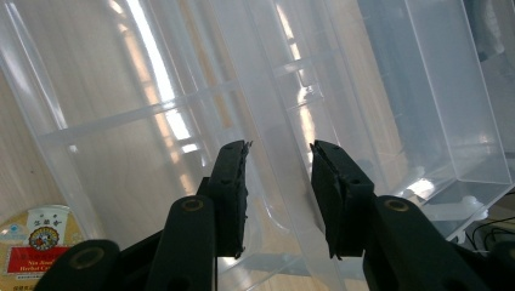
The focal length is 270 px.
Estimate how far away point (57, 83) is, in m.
0.223
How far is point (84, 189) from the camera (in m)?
0.227
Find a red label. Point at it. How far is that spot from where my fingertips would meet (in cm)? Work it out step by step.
Where the fingertips would meet: pixel (277, 160), depth ~ 11.2 cm
Red label: pixel (29, 260), depth ~ 19.0 cm
Ahead = object depth - fingertip depth = 19.0 - 11.2 = 7.8 cm
Right of the fingertips ~ -17.4 cm
Down from the fingertips ~ 7.7 cm
Total distance = sqrt(ahead**2 + right**2 + down**2) = sqrt(7.8**2 + (-17.4)**2 + 7.7**2) = 20.6 cm
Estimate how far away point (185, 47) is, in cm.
26.5
